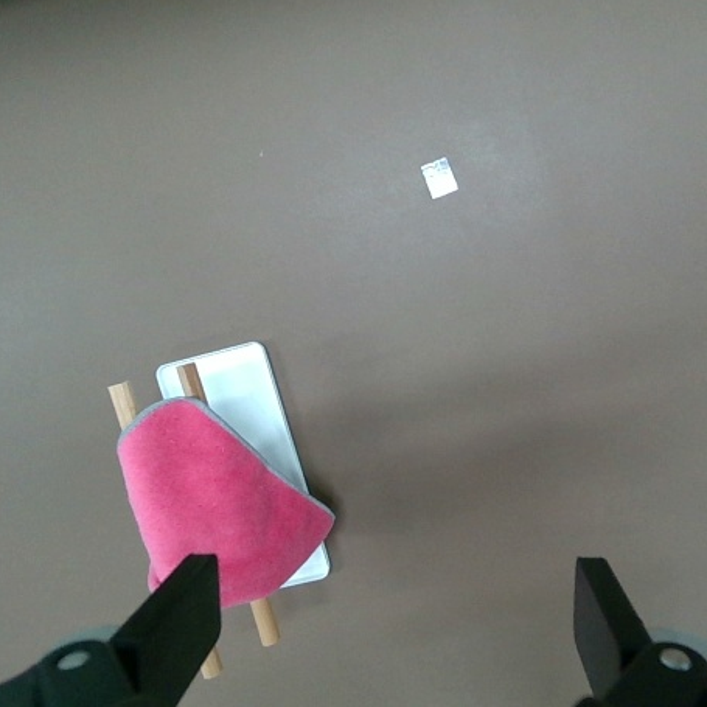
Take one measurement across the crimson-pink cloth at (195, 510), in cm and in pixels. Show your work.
Real span ~ 16.9 cm
Endpoints: (118, 445), (280, 583)
Span in the image = sqrt((280 - 118)**2 + (583 - 445)**2) = 213 px
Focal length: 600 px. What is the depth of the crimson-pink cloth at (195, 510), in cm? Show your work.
Depth = focal length * real span / span in the image = 600 * 16.9 / 213 = 47.6 cm
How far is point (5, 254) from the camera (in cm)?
56.3
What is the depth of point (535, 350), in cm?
55.5
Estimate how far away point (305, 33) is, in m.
0.528
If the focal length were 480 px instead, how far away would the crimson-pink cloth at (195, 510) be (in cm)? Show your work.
Depth = focal length * real span / span in the image = 480 * 16.9 / 213 = 38.1 cm
